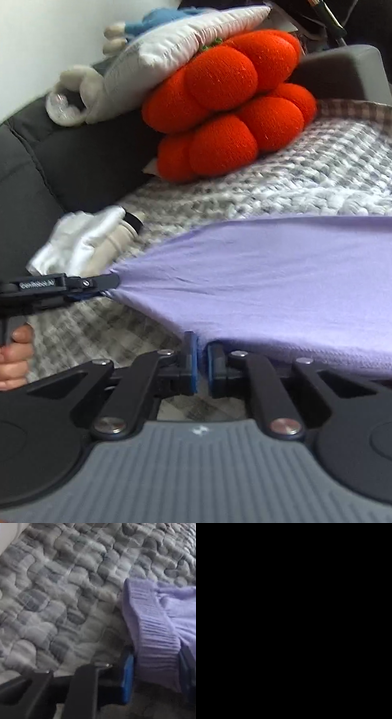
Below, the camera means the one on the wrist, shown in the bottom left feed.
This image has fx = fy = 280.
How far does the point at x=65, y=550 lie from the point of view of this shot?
24.6 centimeters.
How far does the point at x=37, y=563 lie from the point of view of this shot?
22.4 centimeters.
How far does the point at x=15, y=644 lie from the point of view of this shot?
17.2 centimeters.
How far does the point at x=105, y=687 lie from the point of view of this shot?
9.6 centimeters.
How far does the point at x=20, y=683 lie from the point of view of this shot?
9.3 centimeters.
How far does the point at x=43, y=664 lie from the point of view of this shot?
17.2 centimeters.
